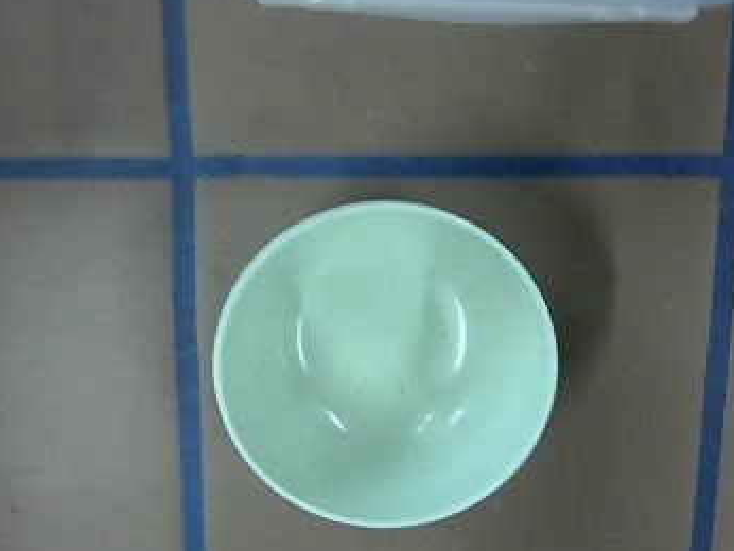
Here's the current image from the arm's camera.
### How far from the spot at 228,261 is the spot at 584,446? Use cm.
18

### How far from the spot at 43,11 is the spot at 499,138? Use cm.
20

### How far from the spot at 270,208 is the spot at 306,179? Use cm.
2

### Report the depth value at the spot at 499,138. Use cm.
42

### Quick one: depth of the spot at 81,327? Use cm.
44

